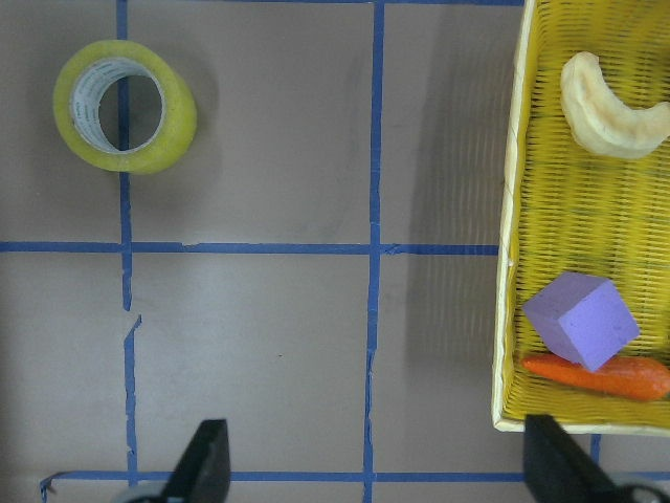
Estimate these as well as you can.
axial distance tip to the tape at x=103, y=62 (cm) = 27.5
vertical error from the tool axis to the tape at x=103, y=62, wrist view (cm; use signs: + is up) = 19.4
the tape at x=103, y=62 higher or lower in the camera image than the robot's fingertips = higher
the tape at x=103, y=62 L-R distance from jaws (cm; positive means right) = -21.5
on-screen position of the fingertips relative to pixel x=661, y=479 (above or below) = above
